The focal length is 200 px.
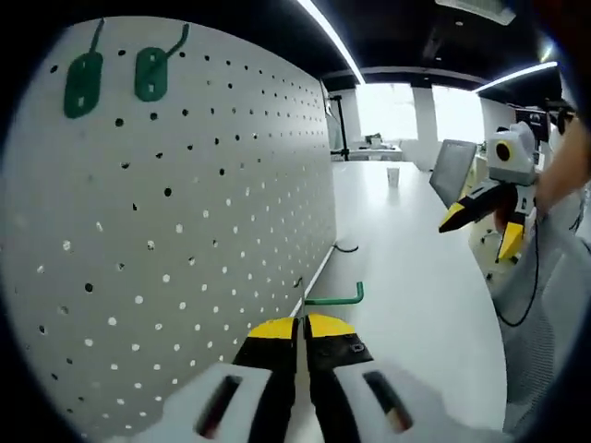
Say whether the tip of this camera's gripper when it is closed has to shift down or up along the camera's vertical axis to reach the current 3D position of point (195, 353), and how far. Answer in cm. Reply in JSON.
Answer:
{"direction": "down", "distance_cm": 5.8}

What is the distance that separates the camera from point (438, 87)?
3370 millimetres

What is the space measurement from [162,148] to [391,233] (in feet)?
1.67

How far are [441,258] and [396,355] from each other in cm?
25.8

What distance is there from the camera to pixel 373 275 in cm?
34.4

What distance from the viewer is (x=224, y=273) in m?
0.16

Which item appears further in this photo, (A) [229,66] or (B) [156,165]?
(A) [229,66]

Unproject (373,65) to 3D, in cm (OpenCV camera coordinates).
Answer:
(179.5, -378.6, 320.9)

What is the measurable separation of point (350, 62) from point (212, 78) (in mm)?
4155

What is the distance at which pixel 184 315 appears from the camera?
117 millimetres

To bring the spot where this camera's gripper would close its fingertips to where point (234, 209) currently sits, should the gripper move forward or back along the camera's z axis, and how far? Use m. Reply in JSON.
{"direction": "forward", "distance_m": 0.039}

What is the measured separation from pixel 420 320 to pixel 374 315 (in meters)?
0.08

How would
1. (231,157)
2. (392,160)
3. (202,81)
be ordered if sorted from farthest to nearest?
(392,160) → (231,157) → (202,81)

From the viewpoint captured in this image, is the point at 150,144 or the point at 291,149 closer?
the point at 150,144

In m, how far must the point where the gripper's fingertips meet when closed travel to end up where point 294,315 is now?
0.18

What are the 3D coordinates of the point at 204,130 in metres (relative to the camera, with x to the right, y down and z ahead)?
(-0.070, -0.071, 0.122)

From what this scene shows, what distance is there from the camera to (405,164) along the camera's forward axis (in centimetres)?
144.8

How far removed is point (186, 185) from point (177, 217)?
23mm

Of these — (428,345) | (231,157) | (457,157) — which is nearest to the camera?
(231,157)

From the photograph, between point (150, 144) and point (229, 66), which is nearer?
point (150, 144)

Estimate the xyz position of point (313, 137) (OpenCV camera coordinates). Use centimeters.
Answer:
(2.6, -14.8, 30.6)

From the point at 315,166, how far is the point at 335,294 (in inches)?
8.70

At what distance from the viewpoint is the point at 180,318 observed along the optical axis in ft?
0.37

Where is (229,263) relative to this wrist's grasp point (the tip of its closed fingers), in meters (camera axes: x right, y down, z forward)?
(-0.057, -0.017, 0.038)

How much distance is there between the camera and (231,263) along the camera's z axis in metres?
0.16

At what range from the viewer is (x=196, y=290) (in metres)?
0.13

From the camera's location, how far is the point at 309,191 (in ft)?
1.00
